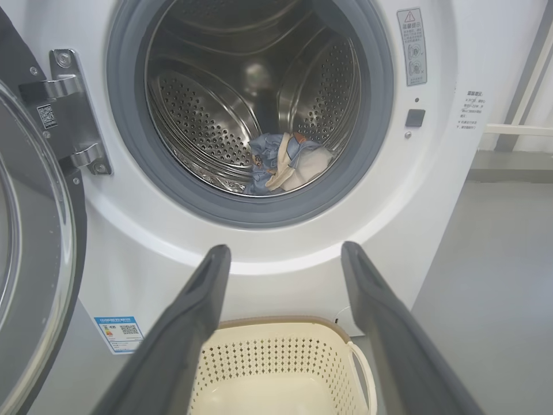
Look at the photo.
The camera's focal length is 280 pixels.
The spot at (295, 144) or the spot at (181, 195), which one's closer?
the spot at (181, 195)
I need the actual distance from the spot at (295, 144) to the spot at (181, 195), not the on-screen one. Report lengths in m.
around 0.195 metres
How far back from the lens is the spot at (94, 108) in m?
around 0.298 metres
How far does the spot at (305, 236) lie from the point of view of this shot in m?
around 0.428 metres
Can you tell me which is farther away, the spot at (84, 319) or the spot at (79, 68)?
the spot at (84, 319)
I'd like to know the distance between the spot at (84, 319) and the spot at (94, 108). Report lengths in m.
around 0.517 metres
What is the depth value of the spot at (545, 347) in m?
around 0.535 metres
